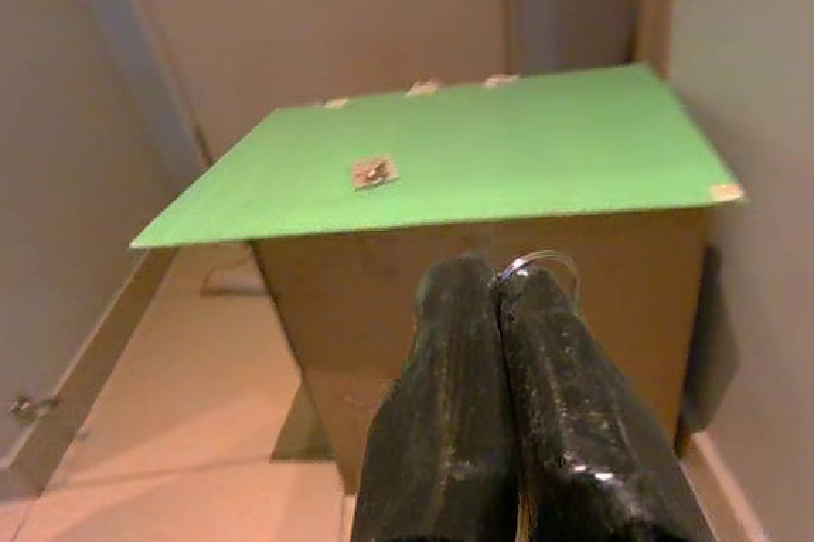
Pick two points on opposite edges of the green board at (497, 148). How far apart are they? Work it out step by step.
Actual size ≈ 61.1 cm
Endpoints: (209, 170), (700, 133)
Size in pixels = √((700 − 209)² + (170 − 133)²) = 492 px
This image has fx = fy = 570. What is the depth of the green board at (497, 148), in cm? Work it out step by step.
Depth = focal length × actual size ÷ size in pixels = 570 × 61.1 ÷ 492 = 70.8 cm
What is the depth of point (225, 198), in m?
0.66
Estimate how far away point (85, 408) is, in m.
1.11
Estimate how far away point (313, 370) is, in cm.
72.9
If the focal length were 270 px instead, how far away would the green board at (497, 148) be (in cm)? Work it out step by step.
Depth = focal length × actual size ÷ size in pixels = 270 × 61.1 ÷ 492 = 33.5 cm
